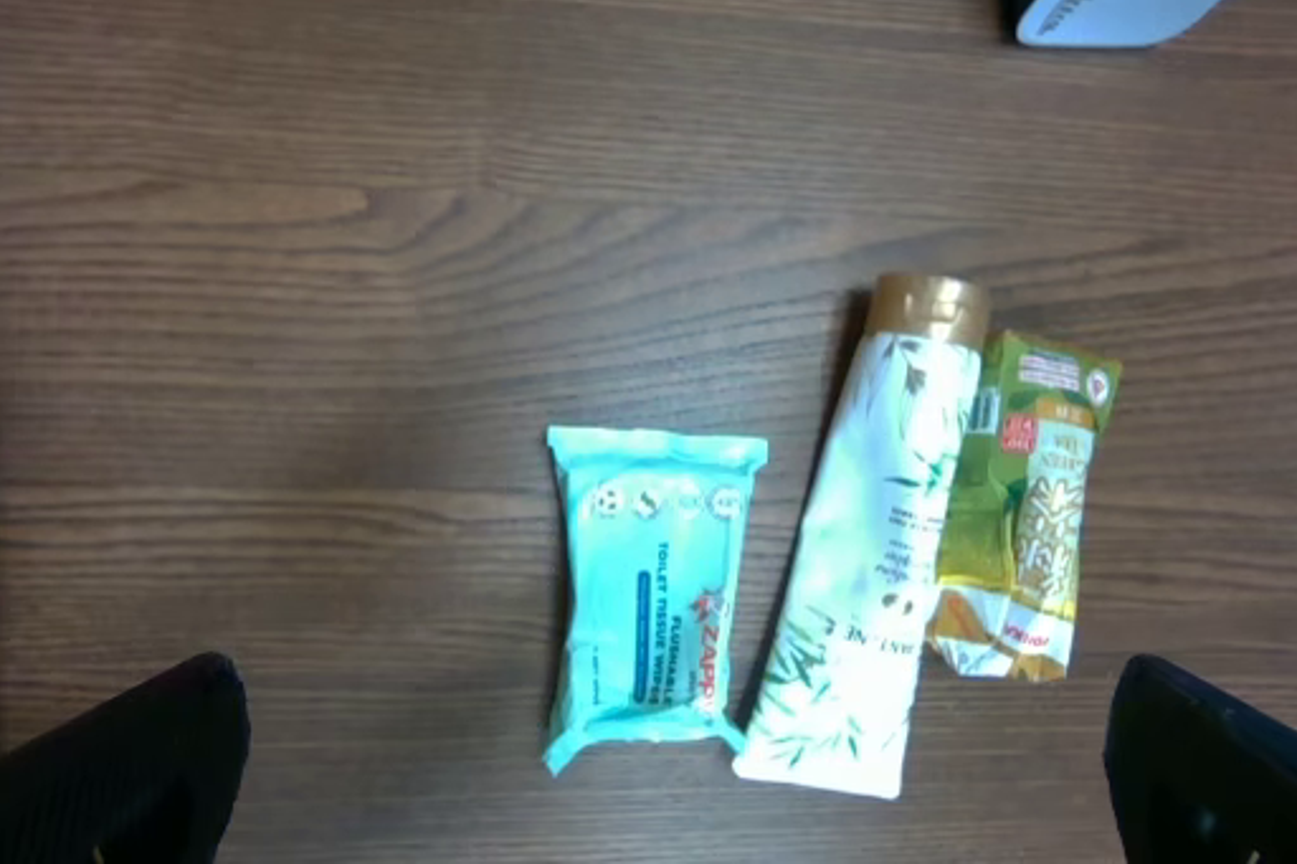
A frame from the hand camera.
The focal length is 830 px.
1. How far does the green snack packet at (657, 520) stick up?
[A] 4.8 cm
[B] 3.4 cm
B
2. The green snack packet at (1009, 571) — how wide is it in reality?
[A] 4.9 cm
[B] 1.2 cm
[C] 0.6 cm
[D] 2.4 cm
A
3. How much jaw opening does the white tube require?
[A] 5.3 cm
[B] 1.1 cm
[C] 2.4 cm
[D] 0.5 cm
A
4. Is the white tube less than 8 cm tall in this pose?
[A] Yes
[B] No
A
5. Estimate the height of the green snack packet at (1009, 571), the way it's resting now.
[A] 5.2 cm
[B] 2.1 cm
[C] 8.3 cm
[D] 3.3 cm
A
